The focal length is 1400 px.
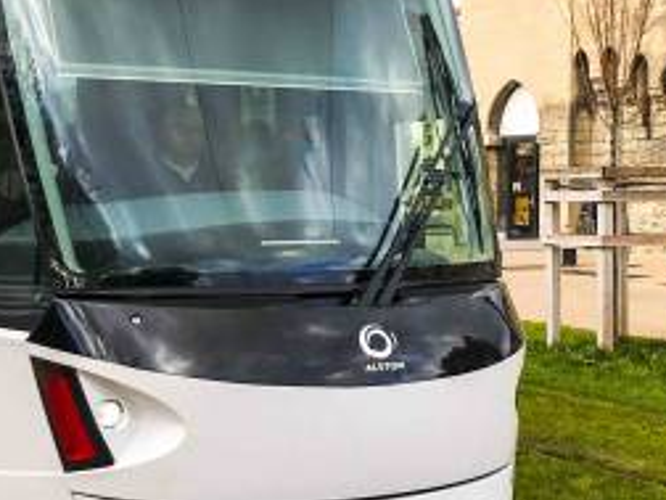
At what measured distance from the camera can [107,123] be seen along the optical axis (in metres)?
4.31

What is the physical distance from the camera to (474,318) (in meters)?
4.51

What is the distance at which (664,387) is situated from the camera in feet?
33.2

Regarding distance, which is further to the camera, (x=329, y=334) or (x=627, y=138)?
(x=627, y=138)

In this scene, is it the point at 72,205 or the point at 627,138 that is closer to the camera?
the point at 72,205

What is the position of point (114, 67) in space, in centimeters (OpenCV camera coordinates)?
(-67, -56, 437)

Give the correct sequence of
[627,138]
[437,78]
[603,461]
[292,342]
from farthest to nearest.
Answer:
[627,138]
[603,461]
[437,78]
[292,342]

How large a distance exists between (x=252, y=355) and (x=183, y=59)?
3.45 ft

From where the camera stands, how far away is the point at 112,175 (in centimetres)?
426

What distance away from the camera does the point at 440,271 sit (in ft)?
15.1

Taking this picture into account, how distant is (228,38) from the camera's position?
4.55 m

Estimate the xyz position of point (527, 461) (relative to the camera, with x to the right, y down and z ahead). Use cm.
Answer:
(106, 115, 753)

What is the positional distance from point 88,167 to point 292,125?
27.0 inches

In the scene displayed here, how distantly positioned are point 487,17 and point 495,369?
28999 millimetres

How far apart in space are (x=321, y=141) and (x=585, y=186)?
8.44m

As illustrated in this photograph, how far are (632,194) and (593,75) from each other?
57.2 feet

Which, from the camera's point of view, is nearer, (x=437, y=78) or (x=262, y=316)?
(x=262, y=316)

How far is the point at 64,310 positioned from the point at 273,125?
92 cm

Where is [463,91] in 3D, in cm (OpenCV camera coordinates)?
(46, -55, 487)

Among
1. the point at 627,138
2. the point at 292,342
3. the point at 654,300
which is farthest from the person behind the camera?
the point at 627,138

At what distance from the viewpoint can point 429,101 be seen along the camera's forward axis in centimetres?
481

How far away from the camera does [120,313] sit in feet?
13.3

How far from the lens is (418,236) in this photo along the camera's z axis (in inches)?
178
